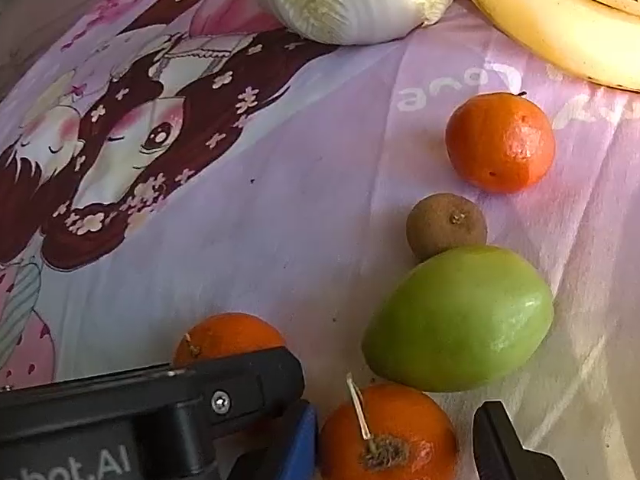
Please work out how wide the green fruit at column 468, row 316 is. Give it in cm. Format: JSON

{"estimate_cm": 3.6}

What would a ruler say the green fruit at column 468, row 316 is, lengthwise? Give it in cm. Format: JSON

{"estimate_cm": 5.3}

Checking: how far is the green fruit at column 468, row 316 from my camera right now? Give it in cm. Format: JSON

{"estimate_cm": 11.7}

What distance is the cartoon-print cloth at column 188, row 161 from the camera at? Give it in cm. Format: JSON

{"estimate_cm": 21.6}

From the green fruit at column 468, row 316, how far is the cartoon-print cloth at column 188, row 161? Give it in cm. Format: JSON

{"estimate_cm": 17.2}

